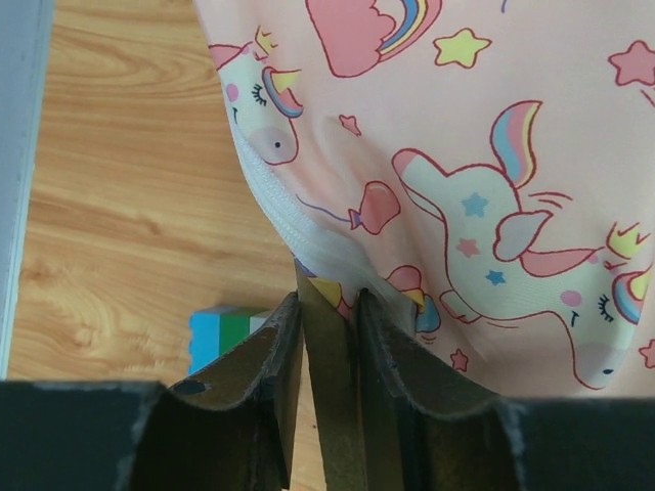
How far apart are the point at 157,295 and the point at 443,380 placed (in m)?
0.275

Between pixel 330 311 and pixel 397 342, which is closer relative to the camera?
pixel 397 342

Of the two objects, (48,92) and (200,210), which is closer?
(200,210)

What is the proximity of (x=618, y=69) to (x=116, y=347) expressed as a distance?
0.347 metres

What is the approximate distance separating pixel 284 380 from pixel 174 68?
28.7 centimetres

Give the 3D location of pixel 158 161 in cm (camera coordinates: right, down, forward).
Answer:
(-11.9, -5.9, 31.3)

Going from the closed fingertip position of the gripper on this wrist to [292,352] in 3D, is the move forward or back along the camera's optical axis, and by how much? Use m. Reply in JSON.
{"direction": "back", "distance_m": 0.048}

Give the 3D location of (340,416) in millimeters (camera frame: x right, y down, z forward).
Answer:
(4, 50, 129)

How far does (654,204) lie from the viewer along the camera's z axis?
18.8cm

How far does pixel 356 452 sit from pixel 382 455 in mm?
53

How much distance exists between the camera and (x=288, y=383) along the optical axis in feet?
0.303

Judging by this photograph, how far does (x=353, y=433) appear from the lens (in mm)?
128

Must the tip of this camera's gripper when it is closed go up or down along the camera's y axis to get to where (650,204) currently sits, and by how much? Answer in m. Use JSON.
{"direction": "up", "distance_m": 0.037}

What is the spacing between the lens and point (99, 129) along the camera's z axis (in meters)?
0.325

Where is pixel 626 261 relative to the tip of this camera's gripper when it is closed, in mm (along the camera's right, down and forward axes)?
(122, -12, 29)

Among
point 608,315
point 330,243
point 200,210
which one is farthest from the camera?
point 200,210

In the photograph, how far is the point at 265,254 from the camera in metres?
0.293

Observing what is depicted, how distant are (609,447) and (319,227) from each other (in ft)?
0.319

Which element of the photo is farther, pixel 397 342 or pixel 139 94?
pixel 139 94

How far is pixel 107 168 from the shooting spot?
12.74 inches

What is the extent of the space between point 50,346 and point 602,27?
40.3 centimetres

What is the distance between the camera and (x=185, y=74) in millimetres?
307

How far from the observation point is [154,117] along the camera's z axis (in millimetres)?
314

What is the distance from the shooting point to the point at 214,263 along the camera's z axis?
30.2cm

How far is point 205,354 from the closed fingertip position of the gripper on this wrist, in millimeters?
151

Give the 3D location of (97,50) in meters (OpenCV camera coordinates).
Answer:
(-0.168, -0.143, 0.325)

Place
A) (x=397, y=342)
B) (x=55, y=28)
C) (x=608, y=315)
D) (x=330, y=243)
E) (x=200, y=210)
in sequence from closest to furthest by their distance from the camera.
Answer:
1. (x=397, y=342)
2. (x=330, y=243)
3. (x=608, y=315)
4. (x=200, y=210)
5. (x=55, y=28)
